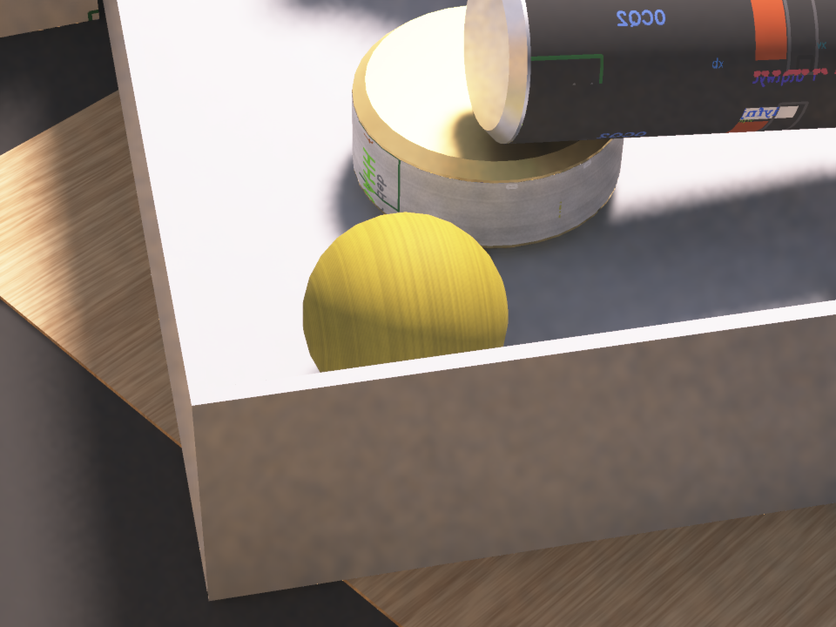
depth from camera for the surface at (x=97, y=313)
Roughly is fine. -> 623 mm
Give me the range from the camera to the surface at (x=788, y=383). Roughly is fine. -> 536 mm
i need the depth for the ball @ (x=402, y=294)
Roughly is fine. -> 553 mm
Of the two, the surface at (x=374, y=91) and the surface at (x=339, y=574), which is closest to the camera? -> the surface at (x=339, y=574)
